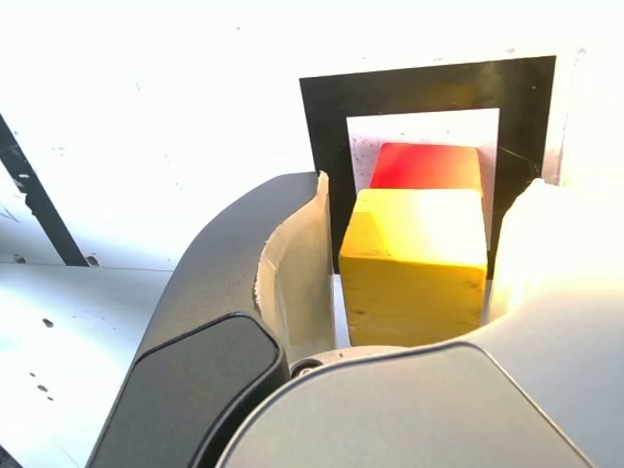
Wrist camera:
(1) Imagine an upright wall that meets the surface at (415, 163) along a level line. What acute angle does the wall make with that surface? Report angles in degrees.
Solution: Approx. 3°
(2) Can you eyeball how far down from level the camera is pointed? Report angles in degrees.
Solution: Approx. 51°
